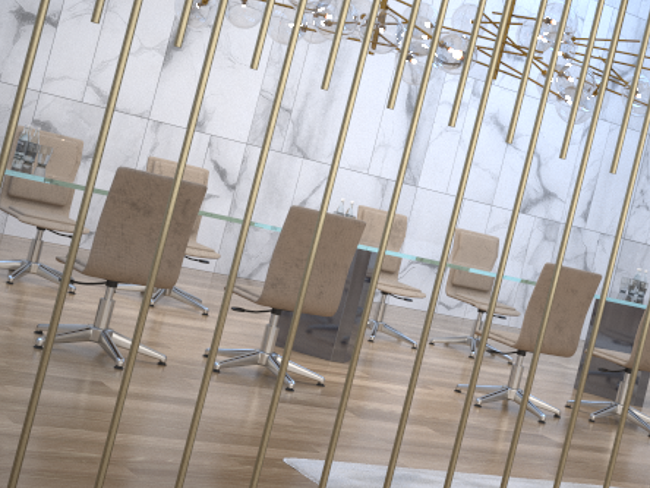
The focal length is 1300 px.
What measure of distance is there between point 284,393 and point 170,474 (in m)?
2.19

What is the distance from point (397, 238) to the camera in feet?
32.6

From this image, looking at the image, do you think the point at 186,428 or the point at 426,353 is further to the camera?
the point at 426,353

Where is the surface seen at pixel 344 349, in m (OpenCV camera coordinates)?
(0.14, 0.69, 8.70)

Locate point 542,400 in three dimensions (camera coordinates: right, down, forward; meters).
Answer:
(1.43, 1.03, 8.54)

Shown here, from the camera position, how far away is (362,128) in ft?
42.4

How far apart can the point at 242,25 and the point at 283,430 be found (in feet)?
11.5

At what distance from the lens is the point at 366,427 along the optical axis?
6.73 metres

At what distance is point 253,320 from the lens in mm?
9783

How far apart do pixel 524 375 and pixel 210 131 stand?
384cm

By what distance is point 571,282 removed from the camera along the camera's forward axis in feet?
26.8

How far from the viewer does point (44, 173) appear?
281 inches

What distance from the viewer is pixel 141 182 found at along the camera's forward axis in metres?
6.66

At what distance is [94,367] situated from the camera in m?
6.64

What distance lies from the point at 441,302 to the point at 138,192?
7482 mm

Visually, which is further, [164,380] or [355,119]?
[355,119]

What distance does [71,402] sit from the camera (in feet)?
18.9

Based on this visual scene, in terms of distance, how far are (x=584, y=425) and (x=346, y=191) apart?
5.03 meters

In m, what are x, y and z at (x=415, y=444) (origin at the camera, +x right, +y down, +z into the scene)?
(0.45, 1.00, 6.56)

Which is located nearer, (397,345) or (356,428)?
(356,428)

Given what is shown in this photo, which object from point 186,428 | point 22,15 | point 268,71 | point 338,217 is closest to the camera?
point 186,428

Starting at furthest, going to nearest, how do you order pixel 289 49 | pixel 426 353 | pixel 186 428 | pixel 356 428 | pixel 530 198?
pixel 530 198 → pixel 426 353 → pixel 356 428 → pixel 186 428 → pixel 289 49

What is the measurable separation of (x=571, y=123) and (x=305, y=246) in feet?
10.0
